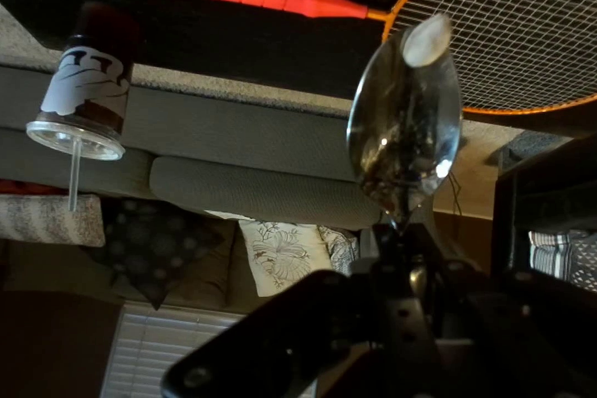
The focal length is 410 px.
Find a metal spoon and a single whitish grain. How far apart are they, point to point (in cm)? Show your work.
Metal spoon: pixel (408, 121), depth ~ 15.0 cm
Single whitish grain: pixel (428, 41), depth ~ 13.9 cm
Offset in the image plane ~ 2.6 cm
Depth offset = 15.0 - 13.9 = 1.1 cm
Total distance = sqrt(offset in the image plane**2 + depth offset**2) = sqrt(2.6**2 + 1.1**2) = 2.8 cm
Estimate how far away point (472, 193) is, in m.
2.045
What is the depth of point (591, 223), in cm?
105.7
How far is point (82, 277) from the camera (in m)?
1.957
